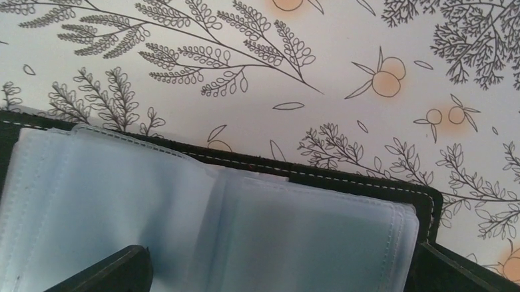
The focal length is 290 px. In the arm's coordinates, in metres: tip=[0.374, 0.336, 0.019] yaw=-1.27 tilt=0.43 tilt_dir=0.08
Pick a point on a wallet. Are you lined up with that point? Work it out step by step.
Wallet: pixel (296, 236)
Where the gripper would land: (285, 261)
Gap right in the image ~ 0.003 m
Gap up in the image ~ 0.010 m
Image right, in the arm's axes = (cos(yaw), sin(yaw)) = (cos(-1.27), sin(-1.27)) = (0.296, -0.955)
Image up, in the arm's axes = (-sin(yaw), cos(yaw)) = (0.955, 0.296)
Move = gap right * image right + gap up * image up = 0.003 * (0.296, -0.955) + 0.010 * (0.955, 0.296) = (0.010, 0.000) m
Goal = tip + move = (0.374, 0.336) + (0.010, 0.000) = (0.384, 0.336) m
Distance to move = sqrt(0.010**2 + 0.000**2) = 0.010 m
Lined up (within 0.02 m)? 0.010 < 0.02, so yes
